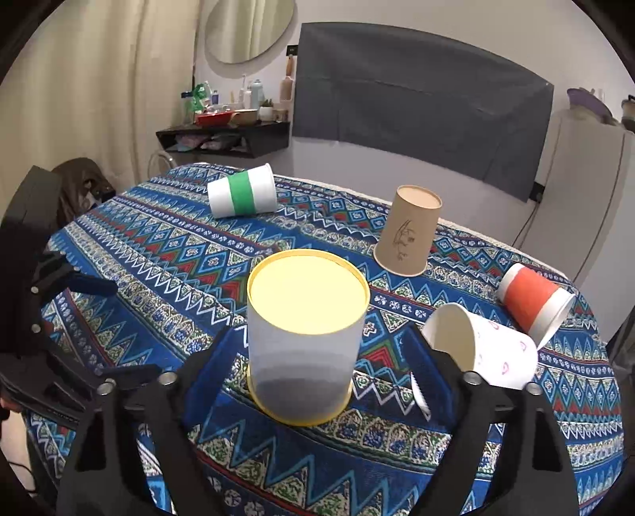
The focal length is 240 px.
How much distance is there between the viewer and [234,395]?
14.2 centimetres

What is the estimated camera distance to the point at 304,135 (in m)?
1.041

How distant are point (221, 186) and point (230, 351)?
25.9 centimetres

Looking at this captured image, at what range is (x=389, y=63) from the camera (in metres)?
0.718

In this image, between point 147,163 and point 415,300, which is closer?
point 415,300

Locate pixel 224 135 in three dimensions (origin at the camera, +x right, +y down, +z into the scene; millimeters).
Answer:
(-413, -576, 925)

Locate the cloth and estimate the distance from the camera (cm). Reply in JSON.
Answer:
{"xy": [139, 254], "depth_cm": 24.6}

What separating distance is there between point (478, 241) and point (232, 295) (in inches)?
15.15

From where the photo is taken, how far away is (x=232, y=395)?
0.465 feet

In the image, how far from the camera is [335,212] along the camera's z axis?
1.224 feet

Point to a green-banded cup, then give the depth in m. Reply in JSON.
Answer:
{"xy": [242, 193], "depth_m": 0.303}

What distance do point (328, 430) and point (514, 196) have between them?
1170 mm

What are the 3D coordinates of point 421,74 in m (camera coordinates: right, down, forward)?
(0.426, -0.769, 0.696)

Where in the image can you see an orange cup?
(536, 302)

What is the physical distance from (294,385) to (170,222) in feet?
1.039

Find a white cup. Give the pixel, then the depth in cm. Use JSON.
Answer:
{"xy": [484, 349], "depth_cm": 10.8}

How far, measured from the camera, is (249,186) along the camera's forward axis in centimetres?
30.3

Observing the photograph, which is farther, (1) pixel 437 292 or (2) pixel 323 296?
(1) pixel 437 292

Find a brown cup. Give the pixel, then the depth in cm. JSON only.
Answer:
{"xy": [409, 234], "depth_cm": 23.7}

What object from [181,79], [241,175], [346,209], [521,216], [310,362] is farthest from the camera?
[181,79]

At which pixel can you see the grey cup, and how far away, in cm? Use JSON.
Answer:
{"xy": [306, 337], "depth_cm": 8.6}

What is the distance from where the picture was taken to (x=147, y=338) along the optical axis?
0.163 m

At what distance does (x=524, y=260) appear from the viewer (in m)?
0.325
